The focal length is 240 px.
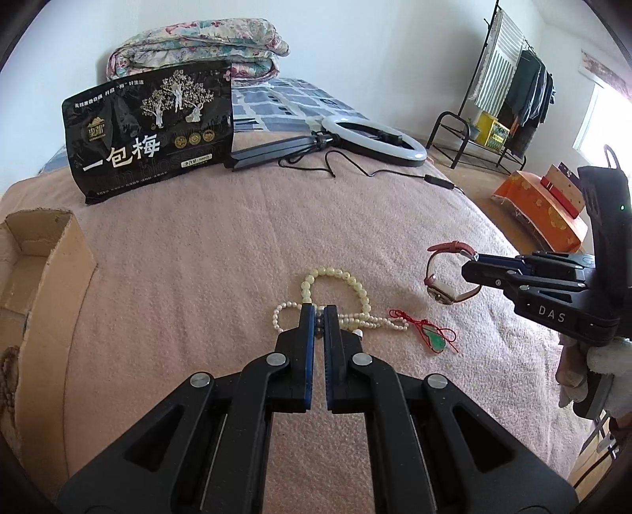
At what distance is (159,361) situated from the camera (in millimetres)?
133

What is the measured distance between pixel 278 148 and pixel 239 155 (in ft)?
0.216

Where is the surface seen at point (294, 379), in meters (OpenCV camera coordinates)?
(-0.007, 0.041, 0.069)

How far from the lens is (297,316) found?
0.185 metres

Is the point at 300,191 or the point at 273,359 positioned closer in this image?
the point at 273,359

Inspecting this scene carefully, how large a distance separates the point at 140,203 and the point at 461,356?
0.383m

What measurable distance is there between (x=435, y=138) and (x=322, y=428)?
231.7 cm

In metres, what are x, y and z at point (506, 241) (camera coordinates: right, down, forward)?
(0.353, -0.014, 0.351)

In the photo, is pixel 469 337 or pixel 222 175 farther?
pixel 222 175

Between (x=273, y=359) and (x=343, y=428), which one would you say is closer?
(x=273, y=359)

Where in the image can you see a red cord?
(433, 340)

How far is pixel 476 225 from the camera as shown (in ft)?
1.153

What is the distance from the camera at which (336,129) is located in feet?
1.455

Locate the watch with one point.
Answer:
[446, 277]

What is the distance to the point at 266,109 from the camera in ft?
1.965

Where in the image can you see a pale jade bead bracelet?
(344,279)

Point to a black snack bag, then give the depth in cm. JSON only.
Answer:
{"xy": [150, 127], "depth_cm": 22.4}

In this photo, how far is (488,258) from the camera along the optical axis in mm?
178

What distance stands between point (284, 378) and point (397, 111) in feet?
6.694

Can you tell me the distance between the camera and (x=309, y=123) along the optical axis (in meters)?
0.542

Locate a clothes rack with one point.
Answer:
(510, 91)

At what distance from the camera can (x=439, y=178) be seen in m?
0.425

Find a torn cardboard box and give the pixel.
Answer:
(44, 261)
